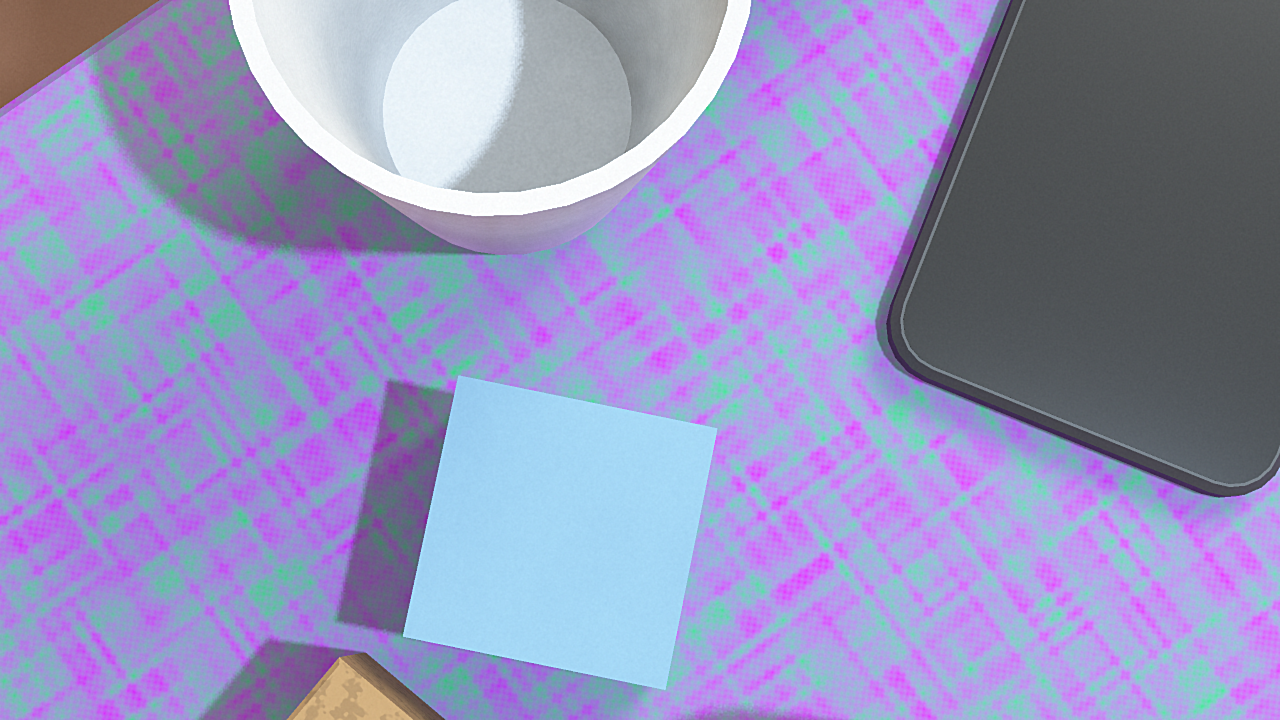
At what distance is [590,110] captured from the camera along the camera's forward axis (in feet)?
1.301

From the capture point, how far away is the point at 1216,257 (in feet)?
1.290

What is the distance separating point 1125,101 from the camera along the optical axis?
39.6 centimetres

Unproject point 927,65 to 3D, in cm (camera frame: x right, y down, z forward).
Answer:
(5.1, -5.3, 40.4)

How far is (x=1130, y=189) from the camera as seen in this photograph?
394 mm

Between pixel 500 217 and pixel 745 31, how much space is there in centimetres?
11.5

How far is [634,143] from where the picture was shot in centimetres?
38.1

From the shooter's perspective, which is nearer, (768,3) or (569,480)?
(569,480)

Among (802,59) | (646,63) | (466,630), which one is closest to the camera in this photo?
(466,630)

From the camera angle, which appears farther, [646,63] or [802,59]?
[802,59]

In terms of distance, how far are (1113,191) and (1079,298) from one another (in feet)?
0.065

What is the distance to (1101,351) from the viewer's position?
391 millimetres

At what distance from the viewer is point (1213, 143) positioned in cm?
39.6

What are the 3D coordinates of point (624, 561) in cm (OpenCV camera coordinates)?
(-0.2, 3.1, 35.1)

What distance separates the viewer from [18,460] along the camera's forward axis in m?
0.390

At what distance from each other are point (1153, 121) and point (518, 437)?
129 millimetres

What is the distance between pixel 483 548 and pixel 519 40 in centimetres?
9.8
